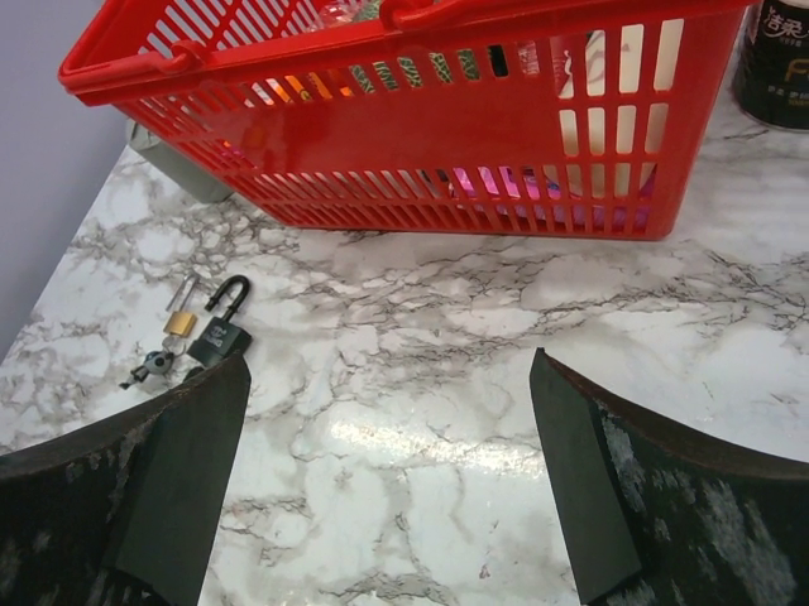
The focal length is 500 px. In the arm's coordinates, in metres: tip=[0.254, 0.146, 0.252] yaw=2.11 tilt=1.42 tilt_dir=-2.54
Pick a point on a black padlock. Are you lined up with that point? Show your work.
Black padlock: pixel (223, 337)
Where the gripper would land, going straight down: (533, 495)
Error right in the picture ≈ -0.271 m
Error up in the picture ≈ 0.160 m
Picture right, in the arm's axes = (cos(yaw), sin(yaw)) = (cos(2.11), sin(2.11)) = (-0.513, 0.858)
Picture up, in the arm's axes = (-sin(yaw), cos(yaw)) = (-0.858, -0.513)
Move = error right × picture right + error up × picture up = -0.271 × (-0.513, 0.858) + 0.160 × (-0.858, -0.513) = (0.002, -0.315) m
Target = tip + move = (0.254, 0.146) + (0.002, -0.315) = (0.256, -0.169) m
Distance to move = √(0.002² + (-0.315)²) = 0.315 m
Lined up (within 0.02 m)? 0.315 ≥ 0.02, so no
